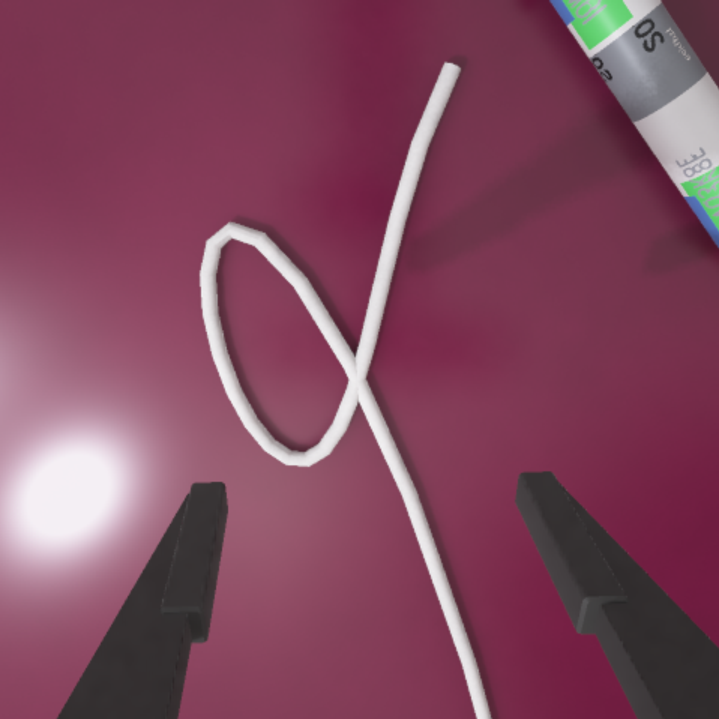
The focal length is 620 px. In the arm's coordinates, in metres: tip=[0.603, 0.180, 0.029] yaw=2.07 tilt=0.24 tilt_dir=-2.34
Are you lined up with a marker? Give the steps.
Marker: at (680, 119)
Going straight down, the gripper lands at: (364, 396)
Offset right in the image: about 0.073 m
Offset up in the image: about 0.069 m
Image right, in the arm's axes = (cos(yaw), sin(yaw)) = (cos(2.07), sin(2.07)) = (-0.479, 0.878)
Image up, in the arm's axes = (-sin(yaw), cos(yaw)) = (-0.878, -0.479)
Move = offset right * image right + offset up * image up = 0.073 * (-0.479, 0.878) + 0.069 * (-0.878, -0.479) = (-0.096, 0.031) m
New position = tip + move = (0.603, 0.180) + (-0.096, 0.031) = (0.507, 0.211) m
Distance to move = sqrt((-0.096)^2 + 0.031^2) = 0.101 m
Lined up (within 0.02 m)? 0.101 >= 0.02, so no
